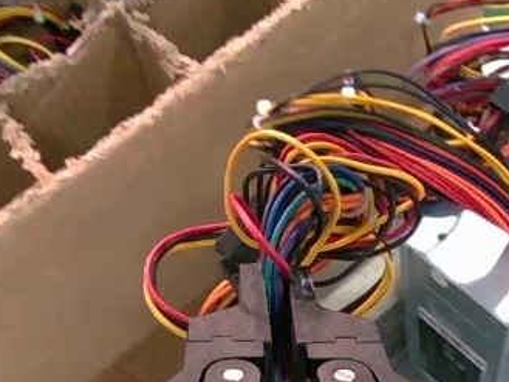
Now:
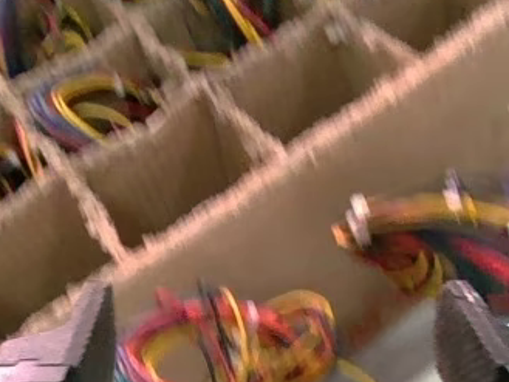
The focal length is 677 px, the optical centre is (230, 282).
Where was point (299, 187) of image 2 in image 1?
[212, 98]
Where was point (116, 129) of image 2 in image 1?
[38, 59]
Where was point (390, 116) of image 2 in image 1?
[299, 26]
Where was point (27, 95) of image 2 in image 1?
out of view
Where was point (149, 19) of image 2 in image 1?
out of view
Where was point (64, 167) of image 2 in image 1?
out of view
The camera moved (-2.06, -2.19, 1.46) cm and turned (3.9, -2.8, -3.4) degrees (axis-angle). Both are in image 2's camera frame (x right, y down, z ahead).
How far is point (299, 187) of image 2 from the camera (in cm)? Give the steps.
Same point in image 1: (212, 98)
Lens distortion: small
With the camera's turn undone = (212, 98) rotated by (-3.9, 2.8, 3.4) degrees = (255, 147)
Disparity in x = 255 - 299 = -44 px
Pixels from centre = 255 - 230 = 25 px
Depth = (focal length × move right - pixels from centre × move ahead) / disparity = (677 × (-2.06) - 25 × 1.46) / (-44) = (-1394.62 - 36.5) / (-44) = -1431.12 / (-44) = 32.5 cm
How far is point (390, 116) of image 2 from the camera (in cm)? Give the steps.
Same point in image 1: (299, 26)
Lens distortion: small
With the camera's turn undone = (299, 26) rotated by (-3.9, 2.8, 3.4) degrees = (344, 81)
Disparity in x = 344 - 390 = -46 px
Pixels from centre = 344 - 230 = 114 px
Depth = (focal length × move right - pixels from centre × move ahead) / disparity = (677 × (-2.06) - 114 × 1.46) / (-46) = (-1394.62 - 166.44) / (-46) = -1561.06 / (-46) = 33.9 cm
